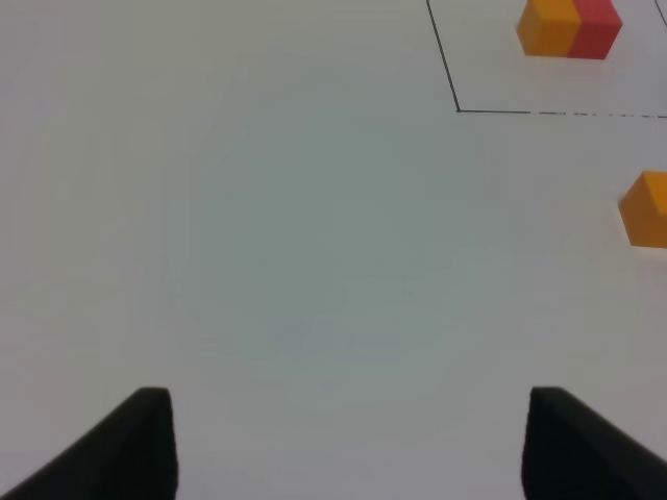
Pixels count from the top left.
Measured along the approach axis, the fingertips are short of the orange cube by 13.0 in.
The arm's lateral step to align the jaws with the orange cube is 8.6 in right.
